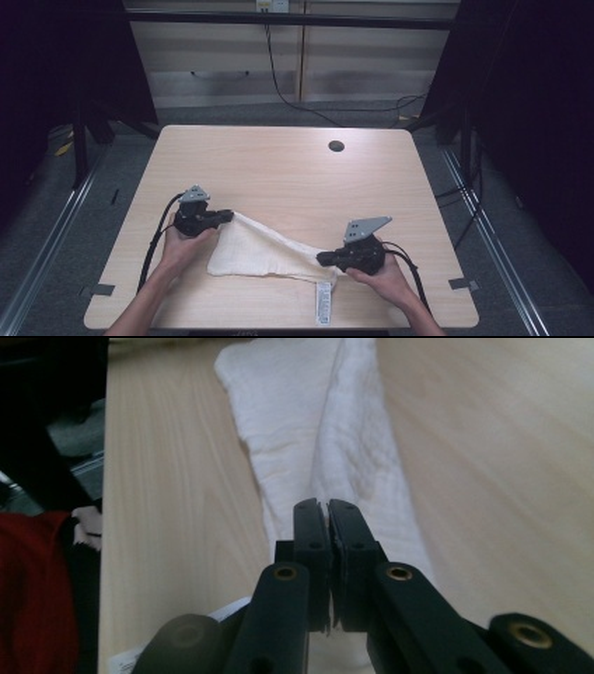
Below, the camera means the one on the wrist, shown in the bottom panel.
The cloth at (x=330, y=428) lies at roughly 18.8cm from the camera.
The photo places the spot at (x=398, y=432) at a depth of 20.0cm.
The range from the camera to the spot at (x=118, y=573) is 17.3cm.
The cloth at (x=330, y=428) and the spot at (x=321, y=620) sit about 13.6cm from each other.
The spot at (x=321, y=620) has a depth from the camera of 7.6cm.
